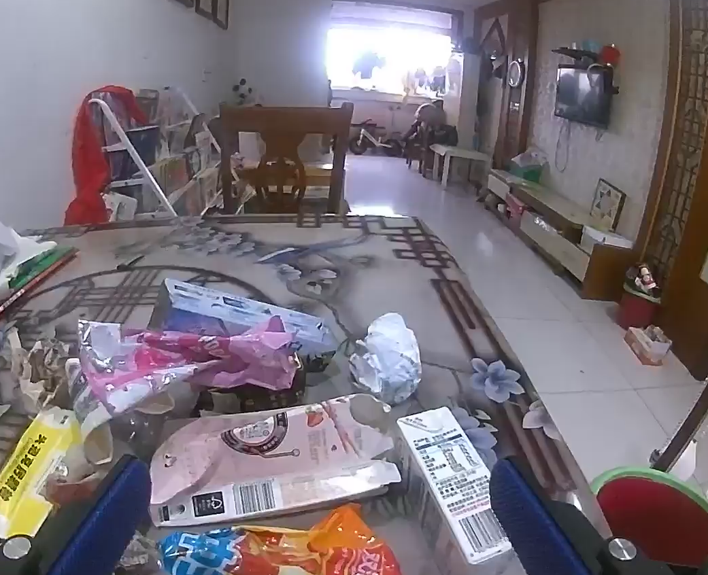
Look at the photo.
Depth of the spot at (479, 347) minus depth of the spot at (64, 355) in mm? 136 mm
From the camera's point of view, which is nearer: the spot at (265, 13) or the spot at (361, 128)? the spot at (265, 13)
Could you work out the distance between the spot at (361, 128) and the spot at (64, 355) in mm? 5680 mm
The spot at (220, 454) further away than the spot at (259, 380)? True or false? false
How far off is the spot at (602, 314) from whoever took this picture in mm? 2211 mm
